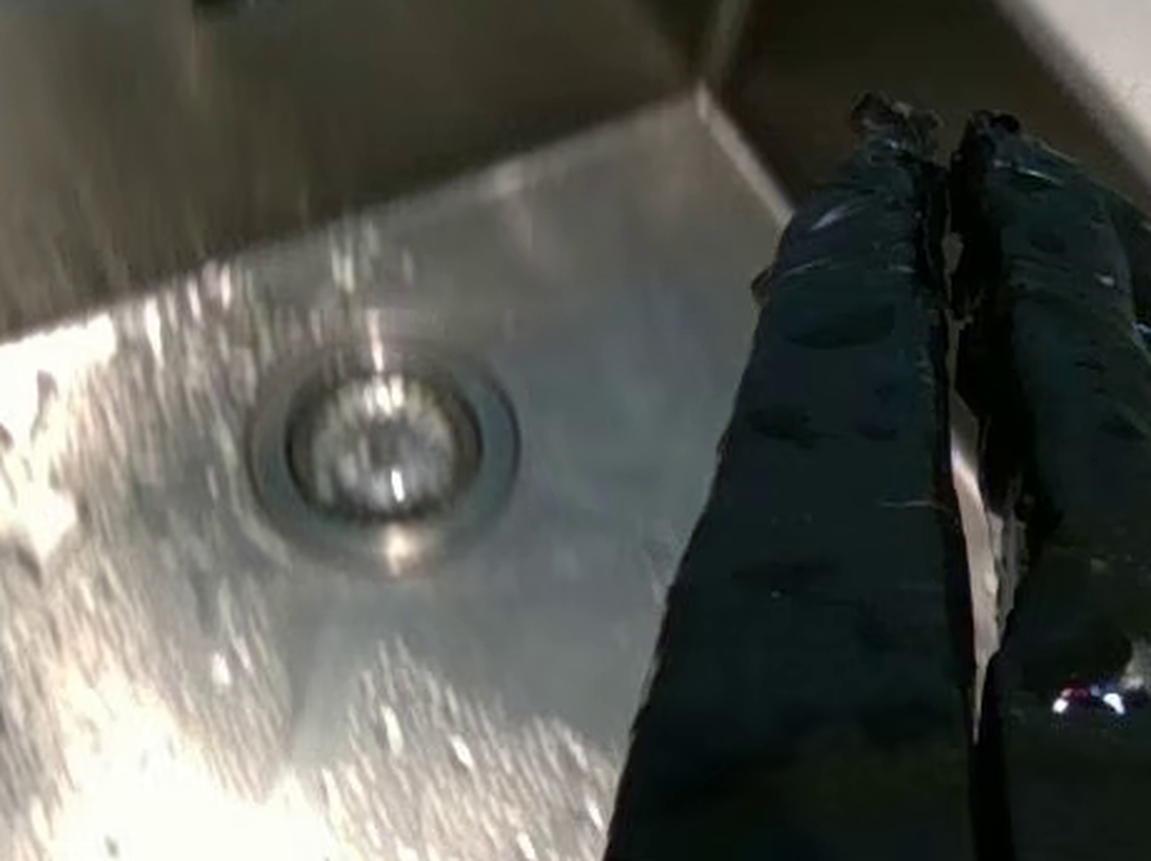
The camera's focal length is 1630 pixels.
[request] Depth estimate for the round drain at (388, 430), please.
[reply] 0.697 metres
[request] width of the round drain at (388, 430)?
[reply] 0.108 metres
